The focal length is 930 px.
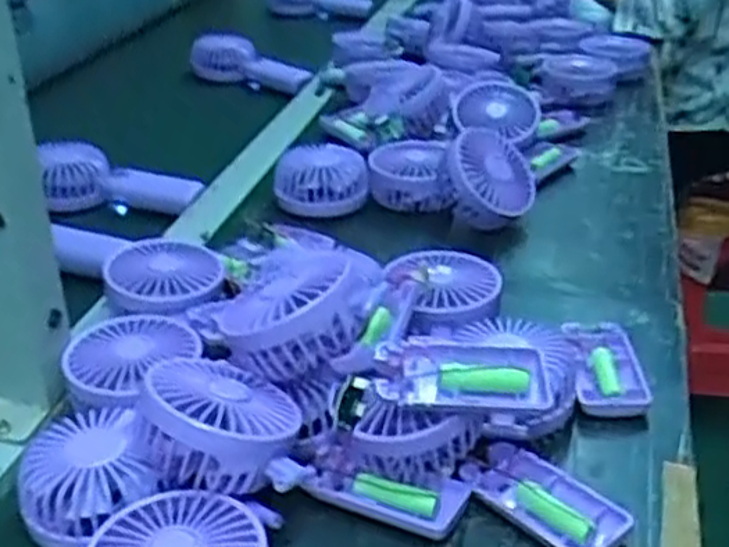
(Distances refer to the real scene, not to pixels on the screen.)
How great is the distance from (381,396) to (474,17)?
0.829 m

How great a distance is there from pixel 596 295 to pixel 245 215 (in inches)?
12.70

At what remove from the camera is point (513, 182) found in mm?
812

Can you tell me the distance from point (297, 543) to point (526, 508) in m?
0.125

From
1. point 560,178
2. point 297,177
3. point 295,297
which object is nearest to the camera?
point 295,297

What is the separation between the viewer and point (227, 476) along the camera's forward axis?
485 mm

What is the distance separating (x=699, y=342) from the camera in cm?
168.3

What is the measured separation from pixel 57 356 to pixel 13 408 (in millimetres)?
45

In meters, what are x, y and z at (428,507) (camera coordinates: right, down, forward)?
(0.035, 0.129, 0.513)

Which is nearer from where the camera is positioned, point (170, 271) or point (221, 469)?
point (221, 469)

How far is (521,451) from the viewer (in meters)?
0.552

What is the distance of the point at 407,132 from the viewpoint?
3.061ft

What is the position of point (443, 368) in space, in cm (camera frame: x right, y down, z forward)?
(4.3, 5.2, 50.5)

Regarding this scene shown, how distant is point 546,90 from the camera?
3.530 ft

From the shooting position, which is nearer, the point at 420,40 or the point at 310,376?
the point at 310,376

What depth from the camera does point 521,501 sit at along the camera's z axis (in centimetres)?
50.9

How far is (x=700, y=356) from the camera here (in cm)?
166.9

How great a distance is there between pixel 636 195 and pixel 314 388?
1.618ft

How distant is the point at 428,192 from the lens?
829mm

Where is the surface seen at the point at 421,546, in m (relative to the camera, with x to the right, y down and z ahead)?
(0.030, 0.145, 0.495)

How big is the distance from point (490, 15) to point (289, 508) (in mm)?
864

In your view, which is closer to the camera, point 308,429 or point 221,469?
point 221,469

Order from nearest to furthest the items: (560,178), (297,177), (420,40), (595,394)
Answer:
(595,394), (297,177), (560,178), (420,40)
